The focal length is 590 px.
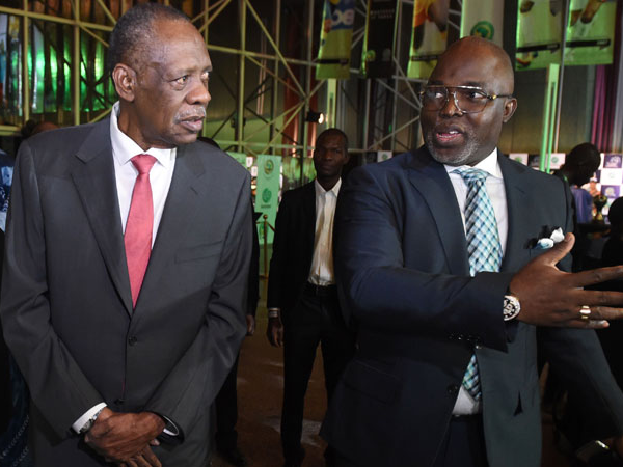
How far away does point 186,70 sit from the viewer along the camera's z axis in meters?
1.62

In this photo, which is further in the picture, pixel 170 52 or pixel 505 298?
pixel 170 52

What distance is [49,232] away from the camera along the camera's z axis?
5.19ft

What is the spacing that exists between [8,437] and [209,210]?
1794 mm

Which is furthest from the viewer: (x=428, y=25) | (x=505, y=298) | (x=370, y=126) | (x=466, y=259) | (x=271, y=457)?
(x=370, y=126)

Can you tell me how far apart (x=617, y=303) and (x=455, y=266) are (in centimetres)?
44

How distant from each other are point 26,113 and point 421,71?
5951 mm

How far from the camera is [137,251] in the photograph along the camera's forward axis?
1656 millimetres

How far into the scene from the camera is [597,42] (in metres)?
6.78

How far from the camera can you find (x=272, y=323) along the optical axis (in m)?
3.62

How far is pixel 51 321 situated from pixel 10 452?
150 cm

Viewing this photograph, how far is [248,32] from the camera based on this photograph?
41.1ft

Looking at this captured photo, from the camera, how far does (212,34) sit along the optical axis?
486 inches

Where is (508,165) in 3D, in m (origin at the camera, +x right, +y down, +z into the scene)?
(0.59, -0.20, 1.77)

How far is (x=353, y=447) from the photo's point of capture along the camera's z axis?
5.39ft

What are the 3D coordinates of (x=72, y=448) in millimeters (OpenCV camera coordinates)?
(-660, 594, 1638)

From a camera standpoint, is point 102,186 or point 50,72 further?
point 50,72

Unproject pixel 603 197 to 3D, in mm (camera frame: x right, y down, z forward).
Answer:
(3675, -451, 7395)

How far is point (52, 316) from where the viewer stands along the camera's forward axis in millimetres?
1635

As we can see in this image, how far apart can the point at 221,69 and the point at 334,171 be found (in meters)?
9.22

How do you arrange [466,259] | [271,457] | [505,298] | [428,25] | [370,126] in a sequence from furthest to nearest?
[370,126]
[428,25]
[271,457]
[466,259]
[505,298]

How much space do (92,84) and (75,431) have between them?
31.4ft

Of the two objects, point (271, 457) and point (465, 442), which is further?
point (271, 457)
